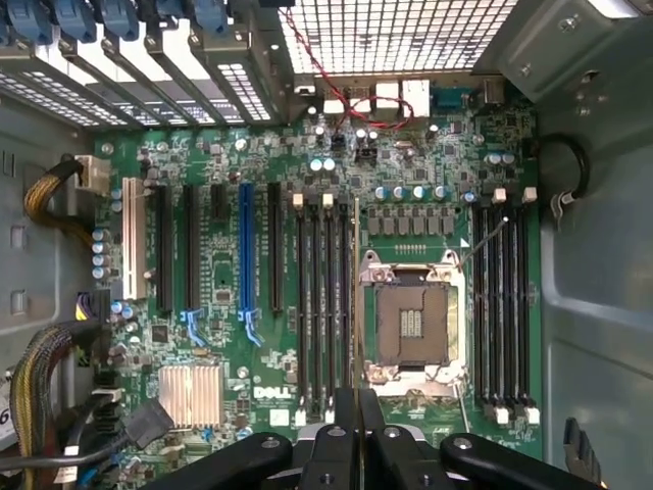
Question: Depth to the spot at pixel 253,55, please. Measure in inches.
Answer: 8

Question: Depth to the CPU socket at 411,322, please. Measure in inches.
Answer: 11

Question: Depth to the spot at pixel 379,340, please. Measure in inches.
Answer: 11

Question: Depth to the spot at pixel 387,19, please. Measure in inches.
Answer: 8

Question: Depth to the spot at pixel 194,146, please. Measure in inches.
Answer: 12

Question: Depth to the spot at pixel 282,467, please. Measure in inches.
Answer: 4

